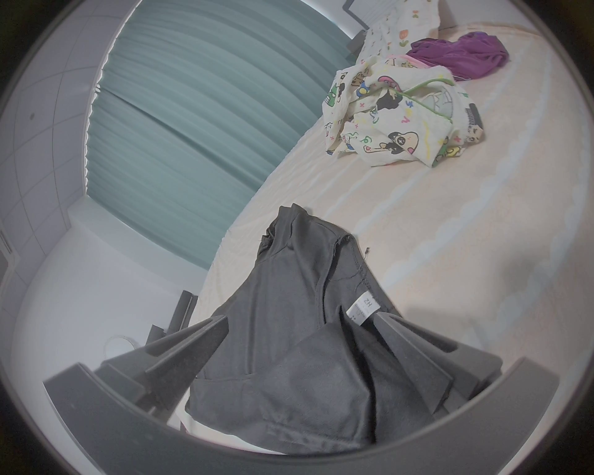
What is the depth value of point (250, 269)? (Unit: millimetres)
about 416 mm
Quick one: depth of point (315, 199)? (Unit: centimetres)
about 32.3 cm
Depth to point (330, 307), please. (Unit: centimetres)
about 15.6 cm
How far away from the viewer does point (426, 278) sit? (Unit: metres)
about 0.102 m
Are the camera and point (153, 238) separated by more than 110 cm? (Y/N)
Y
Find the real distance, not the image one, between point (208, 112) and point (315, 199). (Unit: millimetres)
about 1485 mm
